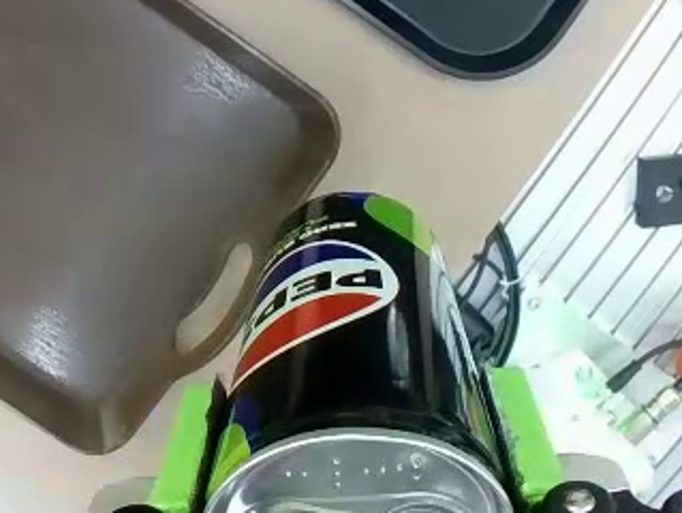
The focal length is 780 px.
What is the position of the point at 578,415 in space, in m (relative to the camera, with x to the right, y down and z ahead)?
(0.191, 0.131, 0.601)

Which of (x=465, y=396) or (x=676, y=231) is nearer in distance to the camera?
(x=465, y=396)

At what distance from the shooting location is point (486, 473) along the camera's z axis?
0.401 feet

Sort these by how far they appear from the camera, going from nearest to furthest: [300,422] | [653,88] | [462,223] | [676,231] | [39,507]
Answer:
1. [300,422]
2. [462,223]
3. [39,507]
4. [653,88]
5. [676,231]

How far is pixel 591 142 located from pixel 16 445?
0.513 m

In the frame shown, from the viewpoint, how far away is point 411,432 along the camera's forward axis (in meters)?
0.122

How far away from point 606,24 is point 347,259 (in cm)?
34.2

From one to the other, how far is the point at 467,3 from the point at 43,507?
46.7 centimetres

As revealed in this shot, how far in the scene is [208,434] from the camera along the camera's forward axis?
14.9cm

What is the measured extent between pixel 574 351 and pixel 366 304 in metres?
0.557

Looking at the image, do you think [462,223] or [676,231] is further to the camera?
[676,231]

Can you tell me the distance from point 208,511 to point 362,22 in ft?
1.169

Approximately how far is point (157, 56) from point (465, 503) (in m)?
0.367

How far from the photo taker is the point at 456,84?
44.8 cm

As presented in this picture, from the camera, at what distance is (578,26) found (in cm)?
43.9

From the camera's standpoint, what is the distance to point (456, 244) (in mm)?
485

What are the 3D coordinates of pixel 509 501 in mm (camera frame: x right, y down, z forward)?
(29, 42, 127)

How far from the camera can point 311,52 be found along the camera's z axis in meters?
0.437

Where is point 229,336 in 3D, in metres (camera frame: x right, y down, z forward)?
(-0.067, 0.049, 0.462)

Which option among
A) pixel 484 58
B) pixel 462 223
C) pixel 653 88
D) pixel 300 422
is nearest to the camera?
pixel 300 422

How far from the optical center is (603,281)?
66.4 centimetres

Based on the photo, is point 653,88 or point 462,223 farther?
point 653,88

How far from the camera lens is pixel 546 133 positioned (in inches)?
18.18
